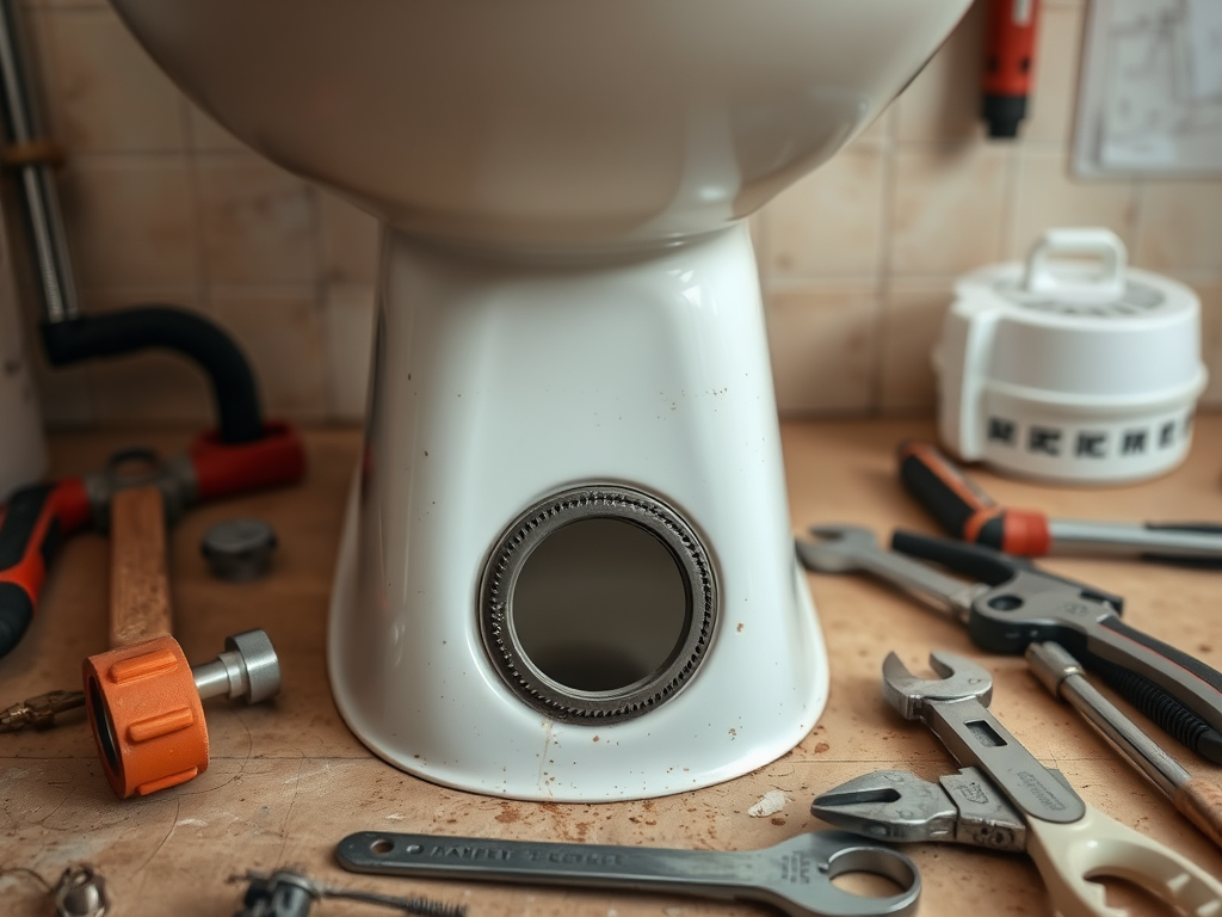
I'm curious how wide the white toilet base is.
about 25.6 centimeters
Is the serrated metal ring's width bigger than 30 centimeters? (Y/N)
N
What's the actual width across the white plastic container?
about 17.0 centimeters
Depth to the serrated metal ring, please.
about 88.5 centimeters
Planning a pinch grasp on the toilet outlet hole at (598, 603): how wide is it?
about 12.4 centimeters
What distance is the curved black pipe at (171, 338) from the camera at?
about 117.5 centimeters
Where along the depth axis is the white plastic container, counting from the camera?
about 112.7 centimeters
